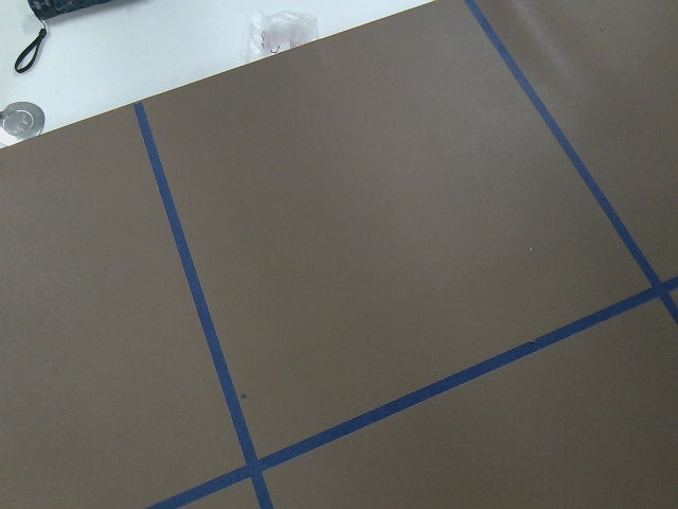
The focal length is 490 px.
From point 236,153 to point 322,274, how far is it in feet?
0.54

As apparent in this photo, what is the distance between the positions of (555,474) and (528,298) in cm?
15.2

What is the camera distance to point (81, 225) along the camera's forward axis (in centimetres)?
49.5

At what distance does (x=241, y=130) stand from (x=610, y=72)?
413 millimetres

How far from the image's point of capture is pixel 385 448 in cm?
42.1

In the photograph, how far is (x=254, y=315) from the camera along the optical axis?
461mm

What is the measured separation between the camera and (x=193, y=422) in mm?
430

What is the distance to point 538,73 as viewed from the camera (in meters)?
0.55

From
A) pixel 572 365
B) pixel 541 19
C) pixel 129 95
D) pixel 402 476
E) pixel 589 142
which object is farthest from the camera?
pixel 129 95

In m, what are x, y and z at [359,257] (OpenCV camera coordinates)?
(0.020, 0.001, 0.478)

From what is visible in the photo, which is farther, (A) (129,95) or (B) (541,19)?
(A) (129,95)

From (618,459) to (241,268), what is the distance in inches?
14.67

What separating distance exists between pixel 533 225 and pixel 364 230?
166 millimetres

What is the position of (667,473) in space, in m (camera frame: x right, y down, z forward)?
(0.275, 0.182, 0.409)

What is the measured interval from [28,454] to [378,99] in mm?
479

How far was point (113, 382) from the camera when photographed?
0.44 metres

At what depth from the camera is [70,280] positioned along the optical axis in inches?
18.75

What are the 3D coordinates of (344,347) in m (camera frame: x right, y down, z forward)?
(0.005, 0.083, 0.450)

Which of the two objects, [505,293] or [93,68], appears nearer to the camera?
[505,293]

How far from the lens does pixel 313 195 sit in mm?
502

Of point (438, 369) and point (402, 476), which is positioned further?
point (438, 369)

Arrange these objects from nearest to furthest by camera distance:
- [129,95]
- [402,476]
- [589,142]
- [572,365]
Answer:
[402,476] < [572,365] < [589,142] < [129,95]

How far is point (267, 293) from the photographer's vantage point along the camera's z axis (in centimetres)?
46.8
